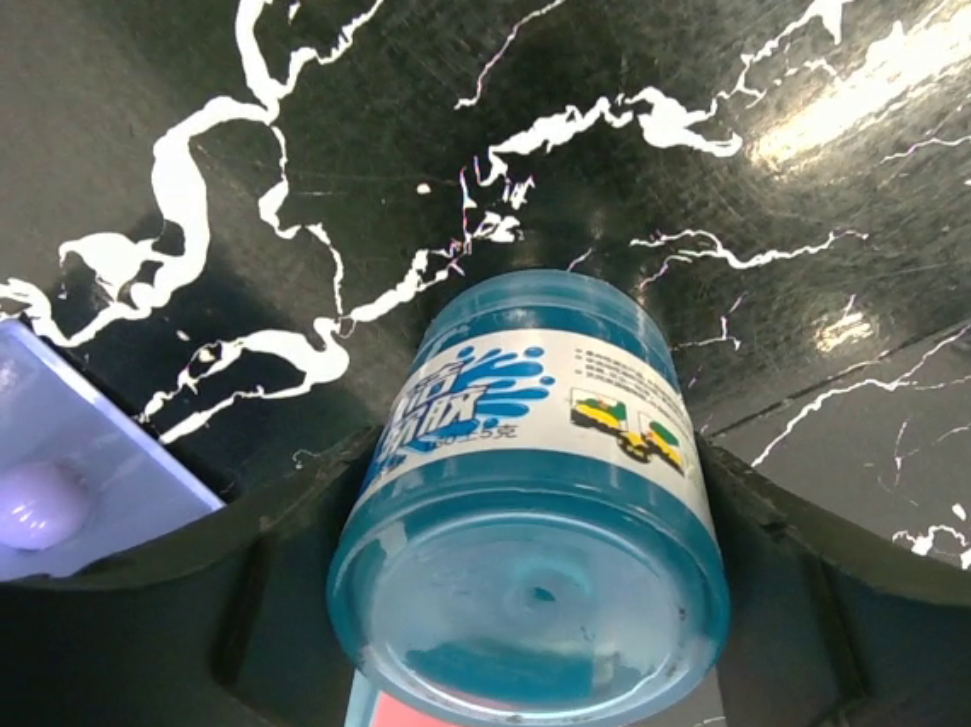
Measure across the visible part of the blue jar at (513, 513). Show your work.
Physical size ~ 5.4 cm
Edge pixels: (345, 527), (705, 498)
Size in the image = sqrt((705 - 345)**2 + (527 - 498)**2) = 361 px
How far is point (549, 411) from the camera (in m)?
0.100
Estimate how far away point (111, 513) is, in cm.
16.5
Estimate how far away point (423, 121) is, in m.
0.134
